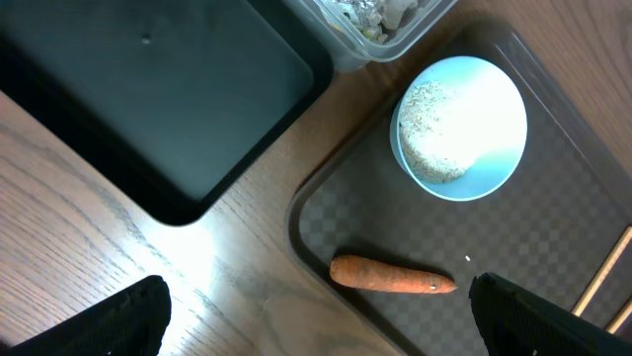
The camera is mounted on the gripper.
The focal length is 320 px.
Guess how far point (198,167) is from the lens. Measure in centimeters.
27.8cm.

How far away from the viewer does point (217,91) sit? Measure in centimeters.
27.5cm.

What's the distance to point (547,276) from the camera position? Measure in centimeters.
35.0cm.

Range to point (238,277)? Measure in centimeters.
29.6cm.

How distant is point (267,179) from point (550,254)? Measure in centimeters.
31.7cm.

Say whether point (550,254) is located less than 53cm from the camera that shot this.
Yep.

